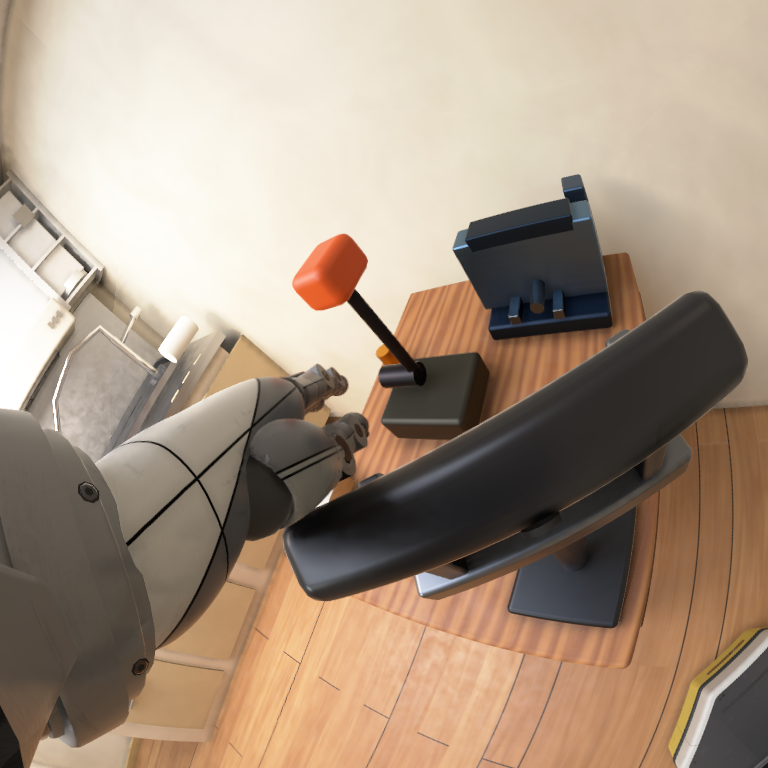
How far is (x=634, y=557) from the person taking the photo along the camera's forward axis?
0.302 m

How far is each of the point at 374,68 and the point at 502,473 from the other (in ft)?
2.484

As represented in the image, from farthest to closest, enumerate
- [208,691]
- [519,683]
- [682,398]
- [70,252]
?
[70,252], [208,691], [519,683], [682,398]

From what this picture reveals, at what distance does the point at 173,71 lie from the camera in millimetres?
518

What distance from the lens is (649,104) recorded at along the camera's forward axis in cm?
34.9

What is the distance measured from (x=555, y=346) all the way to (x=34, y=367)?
2.113 metres

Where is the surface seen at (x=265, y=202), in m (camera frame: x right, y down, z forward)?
(-0.342, -0.523, 0.874)

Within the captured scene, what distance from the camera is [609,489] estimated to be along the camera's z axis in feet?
0.561

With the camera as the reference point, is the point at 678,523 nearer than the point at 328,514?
No

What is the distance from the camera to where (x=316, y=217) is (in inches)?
34.57

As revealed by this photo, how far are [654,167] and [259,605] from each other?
7.502 feet

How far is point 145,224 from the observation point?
108.4 cm

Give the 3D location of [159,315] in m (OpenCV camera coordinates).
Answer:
(-1.340, -0.409, 1.761)

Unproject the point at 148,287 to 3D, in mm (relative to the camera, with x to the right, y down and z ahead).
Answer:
(-1253, -513, 1517)

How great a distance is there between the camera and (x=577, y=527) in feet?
0.561

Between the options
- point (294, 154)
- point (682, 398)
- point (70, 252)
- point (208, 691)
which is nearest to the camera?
point (682, 398)

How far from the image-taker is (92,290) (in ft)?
5.321

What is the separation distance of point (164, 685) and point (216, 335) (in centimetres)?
178.1

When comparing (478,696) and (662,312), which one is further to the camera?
(478,696)

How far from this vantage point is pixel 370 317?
0.461 metres

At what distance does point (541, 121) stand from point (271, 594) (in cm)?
212.4

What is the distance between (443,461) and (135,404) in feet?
7.418

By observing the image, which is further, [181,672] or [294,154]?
[181,672]
